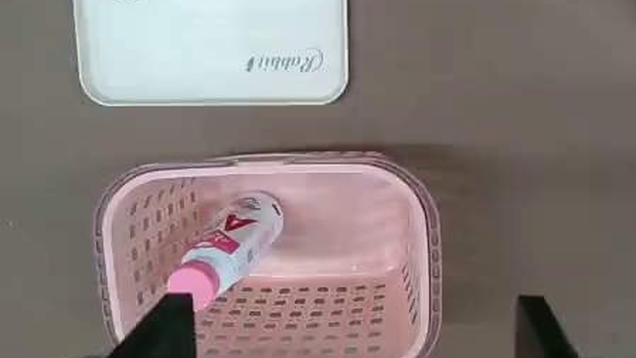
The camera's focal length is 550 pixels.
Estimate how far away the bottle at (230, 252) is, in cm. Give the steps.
Physical size ≈ 5.4 cm
Edges: (206, 232), (251, 269)
Apparent size = √((251 − 206)² + (269 − 232)²) = 58 px
Depth = focal length × physical size / apparent size = 550 × 5.4 / 58 = 51.2 cm
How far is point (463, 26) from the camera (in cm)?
60.5
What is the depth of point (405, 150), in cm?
62.6
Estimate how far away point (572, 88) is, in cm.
60.9
